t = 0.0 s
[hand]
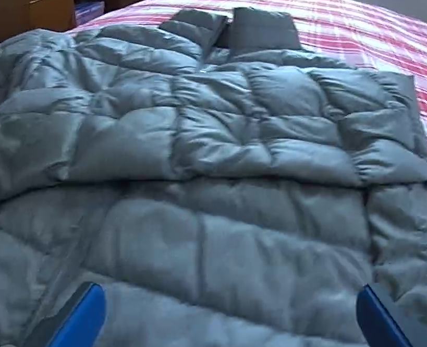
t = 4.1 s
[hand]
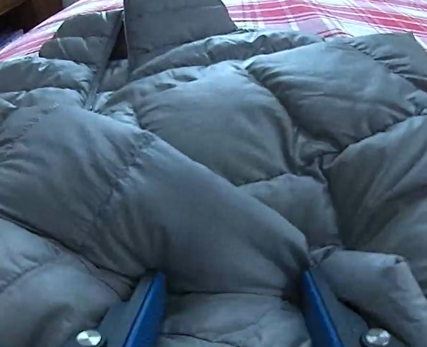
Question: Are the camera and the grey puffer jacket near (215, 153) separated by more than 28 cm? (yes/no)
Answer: no

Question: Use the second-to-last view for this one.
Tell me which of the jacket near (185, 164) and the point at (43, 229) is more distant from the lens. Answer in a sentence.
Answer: Ranking the jacket near (185, 164) and the point at (43, 229) by depth, the farther comes out as the jacket near (185, 164).

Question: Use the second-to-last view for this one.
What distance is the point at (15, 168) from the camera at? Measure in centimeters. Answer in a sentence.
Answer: The point at (15, 168) sits 20.6 cm from the camera.

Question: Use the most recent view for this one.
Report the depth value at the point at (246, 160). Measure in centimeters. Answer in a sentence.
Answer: The point at (246, 160) is at a depth of 14.3 cm.

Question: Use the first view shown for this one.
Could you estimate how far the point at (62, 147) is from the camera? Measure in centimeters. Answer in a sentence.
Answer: The distance between the lens and the point at (62, 147) is 21.4 cm.

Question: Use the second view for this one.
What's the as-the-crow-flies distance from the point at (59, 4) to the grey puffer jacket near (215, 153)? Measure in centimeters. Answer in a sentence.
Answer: The 3D distance between the point at (59, 4) and the grey puffer jacket near (215, 153) comes to 242.1 cm.

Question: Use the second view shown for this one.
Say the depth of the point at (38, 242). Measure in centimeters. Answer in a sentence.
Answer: Seen from the camera, the point at (38, 242) lies at a depth of 10.3 cm.

